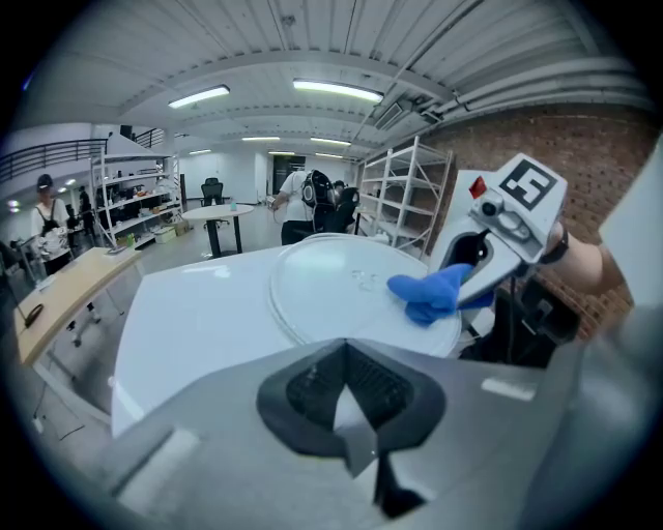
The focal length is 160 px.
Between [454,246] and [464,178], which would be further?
[464,178]

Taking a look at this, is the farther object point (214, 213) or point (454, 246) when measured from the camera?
point (214, 213)

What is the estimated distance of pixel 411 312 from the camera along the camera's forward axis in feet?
0.490

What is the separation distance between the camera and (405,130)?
8.038ft

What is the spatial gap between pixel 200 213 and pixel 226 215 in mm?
443

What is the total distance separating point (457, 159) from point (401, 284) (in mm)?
2509

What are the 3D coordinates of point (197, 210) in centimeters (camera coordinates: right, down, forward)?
(-193.1, -71.0, 164.6)

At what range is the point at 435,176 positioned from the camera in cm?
202.0

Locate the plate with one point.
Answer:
(326, 290)

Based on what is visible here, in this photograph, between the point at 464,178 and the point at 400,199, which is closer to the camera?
the point at 464,178

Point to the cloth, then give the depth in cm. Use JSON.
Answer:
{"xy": [429, 294], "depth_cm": 12.5}

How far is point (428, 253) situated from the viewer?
2.225 m

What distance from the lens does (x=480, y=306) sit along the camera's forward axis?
139 mm

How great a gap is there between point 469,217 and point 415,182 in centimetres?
236.4

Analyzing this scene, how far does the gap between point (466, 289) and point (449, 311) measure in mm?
39

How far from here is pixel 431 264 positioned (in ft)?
0.557

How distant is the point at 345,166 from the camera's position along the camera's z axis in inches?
196.64

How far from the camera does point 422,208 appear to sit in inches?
94.76

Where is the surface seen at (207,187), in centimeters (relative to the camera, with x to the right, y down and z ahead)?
(-281.7, -161.2, 258.8)
